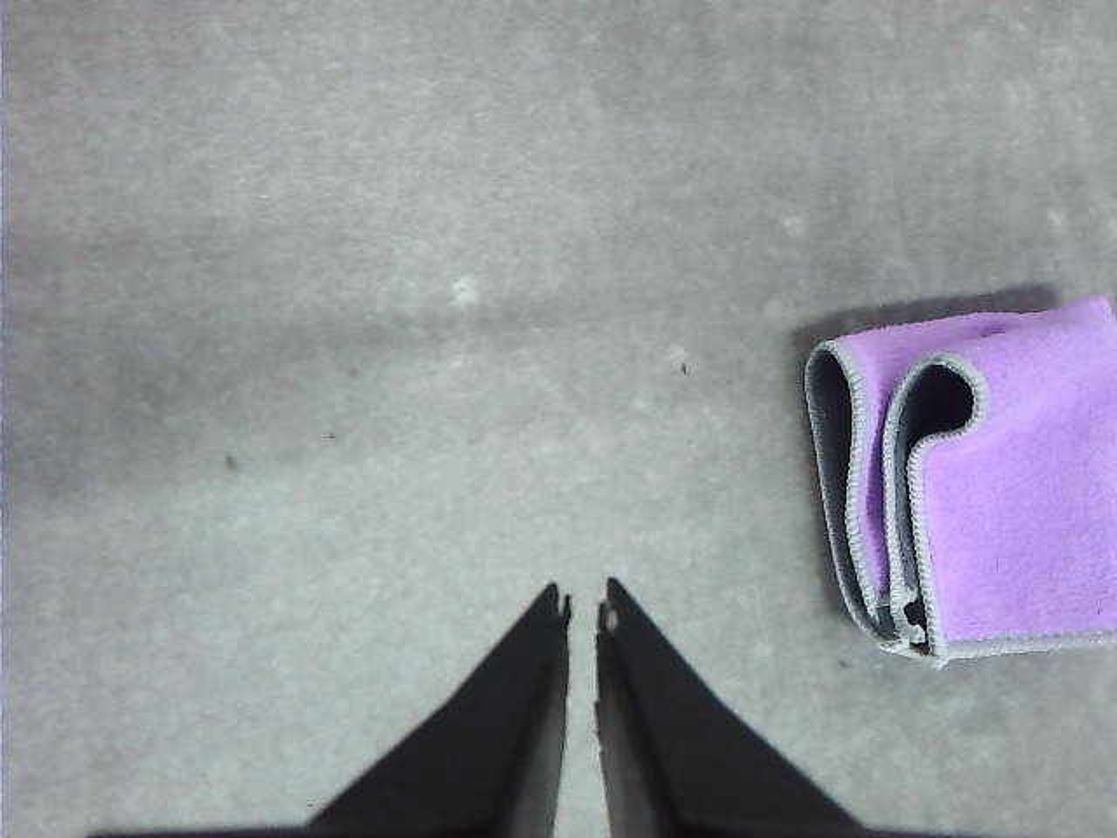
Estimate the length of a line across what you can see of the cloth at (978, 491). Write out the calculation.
Actual size ≈ 12.3 cm
Edges: (955, 317), (1000, 651)
Size in the image = sqrt((1000 - 955)^2 + (651 - 317)^2) = 337 px
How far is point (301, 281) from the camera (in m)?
0.24
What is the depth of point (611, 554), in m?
0.27
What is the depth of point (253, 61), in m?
0.24
